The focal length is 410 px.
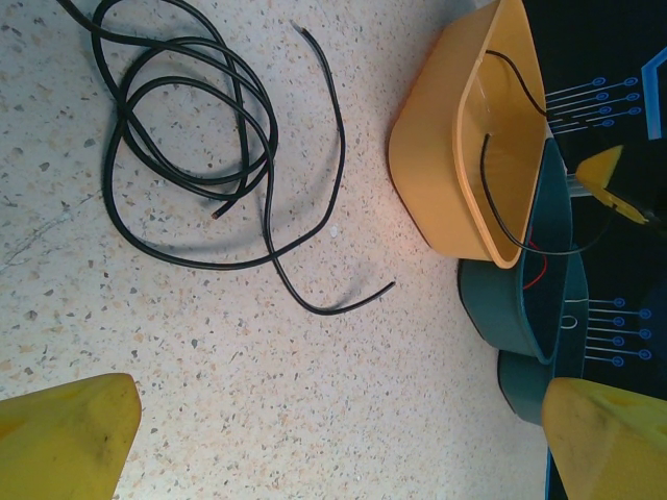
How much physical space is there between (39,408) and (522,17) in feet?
1.53

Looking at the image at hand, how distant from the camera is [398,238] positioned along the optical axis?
33.0 cm

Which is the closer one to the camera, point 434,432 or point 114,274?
point 114,274

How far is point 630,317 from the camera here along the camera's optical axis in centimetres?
74.1

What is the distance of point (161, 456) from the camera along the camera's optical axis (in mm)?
176

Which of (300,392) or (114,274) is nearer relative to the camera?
(114,274)

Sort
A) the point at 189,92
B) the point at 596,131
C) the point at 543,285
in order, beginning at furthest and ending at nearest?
1. the point at 596,131
2. the point at 543,285
3. the point at 189,92

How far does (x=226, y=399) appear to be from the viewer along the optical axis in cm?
20.3

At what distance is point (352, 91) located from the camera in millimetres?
287

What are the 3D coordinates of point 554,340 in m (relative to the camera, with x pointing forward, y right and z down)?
(0.458, 0.252, 0.103)

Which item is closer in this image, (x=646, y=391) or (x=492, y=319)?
(x=492, y=319)

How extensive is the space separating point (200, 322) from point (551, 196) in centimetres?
50.8

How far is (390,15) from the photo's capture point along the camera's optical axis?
12.83 inches

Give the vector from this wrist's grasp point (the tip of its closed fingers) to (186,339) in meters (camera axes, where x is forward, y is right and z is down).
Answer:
(0.094, -0.069, 0.007)

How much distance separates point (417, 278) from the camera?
352mm

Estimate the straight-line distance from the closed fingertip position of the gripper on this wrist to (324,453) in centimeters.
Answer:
19.0

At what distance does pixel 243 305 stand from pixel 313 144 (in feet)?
0.36

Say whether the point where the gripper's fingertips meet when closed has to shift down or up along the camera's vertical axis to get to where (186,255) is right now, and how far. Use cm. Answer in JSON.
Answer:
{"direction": "up", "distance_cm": 3.1}

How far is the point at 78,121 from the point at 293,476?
0.700 ft

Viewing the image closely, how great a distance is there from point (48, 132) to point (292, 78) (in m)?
0.14

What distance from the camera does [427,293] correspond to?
0.37 meters

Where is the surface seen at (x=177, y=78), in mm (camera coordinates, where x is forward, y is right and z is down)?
(180, -70, -76)

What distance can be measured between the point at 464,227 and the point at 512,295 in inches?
4.15

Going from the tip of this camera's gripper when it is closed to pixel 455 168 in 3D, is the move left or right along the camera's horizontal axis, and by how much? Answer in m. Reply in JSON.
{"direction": "right", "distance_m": 0.080}

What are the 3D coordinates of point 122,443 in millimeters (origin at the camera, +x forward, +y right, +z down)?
(88, -46, 43)

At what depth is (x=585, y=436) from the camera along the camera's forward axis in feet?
0.26

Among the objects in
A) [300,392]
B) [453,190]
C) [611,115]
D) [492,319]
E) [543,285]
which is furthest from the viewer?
[611,115]
